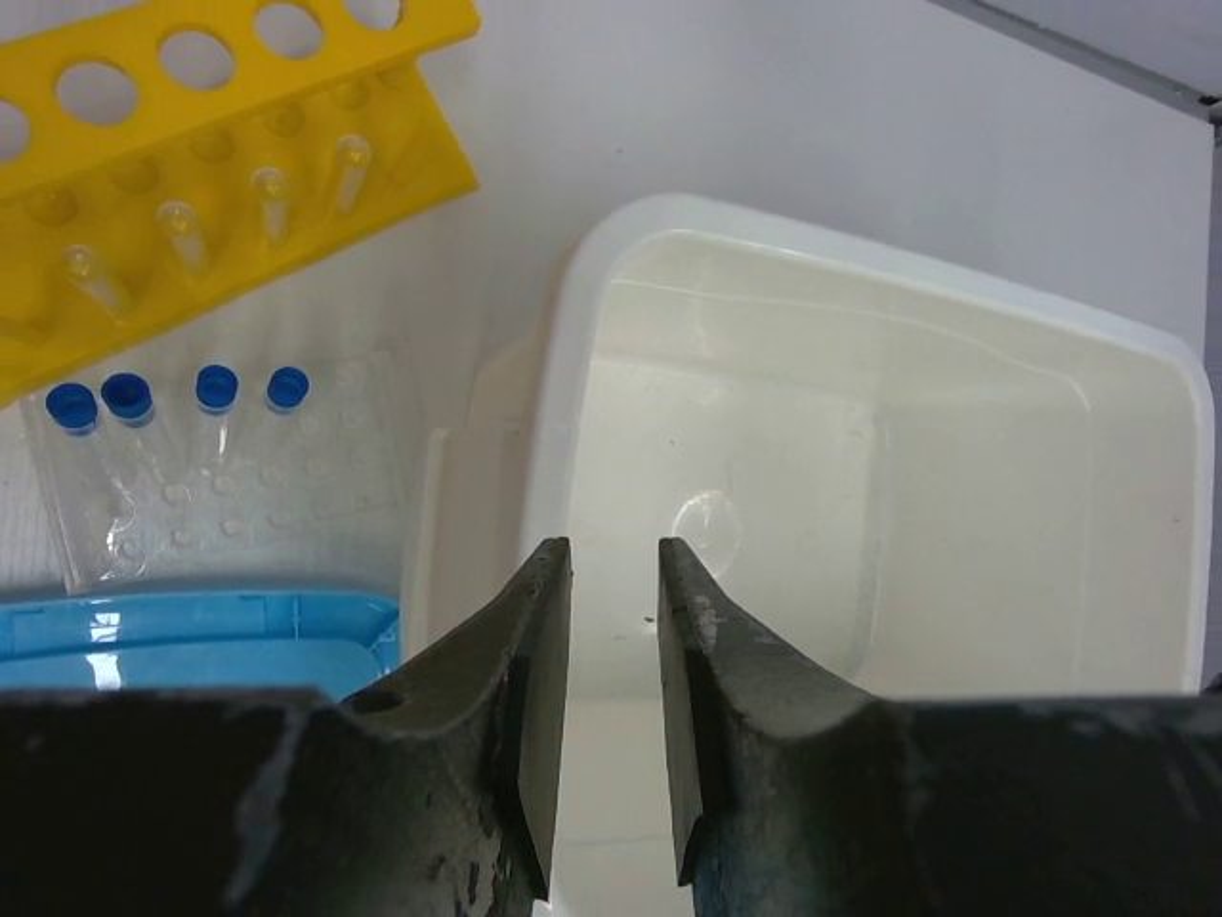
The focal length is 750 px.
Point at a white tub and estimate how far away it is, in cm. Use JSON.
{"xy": [936, 467], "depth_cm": 45.1}
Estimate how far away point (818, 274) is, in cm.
24.8
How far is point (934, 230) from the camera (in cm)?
50.5
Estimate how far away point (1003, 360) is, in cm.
35.4
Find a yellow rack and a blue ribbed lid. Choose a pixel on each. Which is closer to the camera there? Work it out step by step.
Yellow rack: pixel (138, 220), depth ≈ 29.9 cm
Blue ribbed lid: pixel (69, 402), depth ≈ 23.3 cm
Depths: 23.3 < 29.9
Answer: blue ribbed lid
